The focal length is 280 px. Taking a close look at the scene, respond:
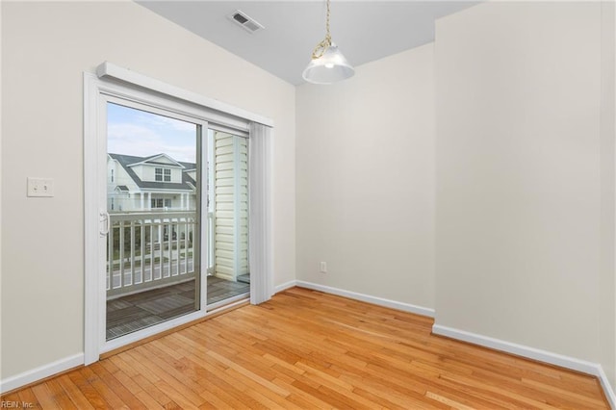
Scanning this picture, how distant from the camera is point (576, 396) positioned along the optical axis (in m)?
1.76

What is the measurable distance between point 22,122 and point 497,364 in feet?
12.1

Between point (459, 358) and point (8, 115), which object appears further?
point (459, 358)

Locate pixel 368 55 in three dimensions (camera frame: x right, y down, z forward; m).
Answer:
(0.68, -1.68, 3.18)

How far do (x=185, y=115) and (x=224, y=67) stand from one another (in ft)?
2.42

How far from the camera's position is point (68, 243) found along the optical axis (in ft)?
6.63

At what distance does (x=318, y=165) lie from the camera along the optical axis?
12.5 feet

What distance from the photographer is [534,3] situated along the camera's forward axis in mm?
2180

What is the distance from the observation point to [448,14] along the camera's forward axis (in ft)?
8.32

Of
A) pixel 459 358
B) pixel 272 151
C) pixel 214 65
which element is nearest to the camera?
pixel 459 358

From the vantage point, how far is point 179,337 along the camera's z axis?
2521 mm

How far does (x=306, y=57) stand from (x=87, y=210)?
2635mm

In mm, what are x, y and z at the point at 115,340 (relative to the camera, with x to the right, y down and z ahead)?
(-1566, 1098, 2297)

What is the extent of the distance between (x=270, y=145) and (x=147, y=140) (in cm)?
141

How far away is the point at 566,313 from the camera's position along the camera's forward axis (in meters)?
2.06

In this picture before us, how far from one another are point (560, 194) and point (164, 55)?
11.3ft

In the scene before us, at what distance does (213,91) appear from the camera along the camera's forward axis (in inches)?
117

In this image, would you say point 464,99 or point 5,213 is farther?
point 464,99

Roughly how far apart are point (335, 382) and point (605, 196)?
7.13 feet

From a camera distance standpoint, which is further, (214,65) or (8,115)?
(214,65)

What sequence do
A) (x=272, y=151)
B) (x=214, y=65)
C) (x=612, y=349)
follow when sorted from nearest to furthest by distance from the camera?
(x=612, y=349) → (x=214, y=65) → (x=272, y=151)

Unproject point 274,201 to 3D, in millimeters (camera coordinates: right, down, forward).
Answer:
(-440, -45, 3746)

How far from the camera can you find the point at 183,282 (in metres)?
3.02
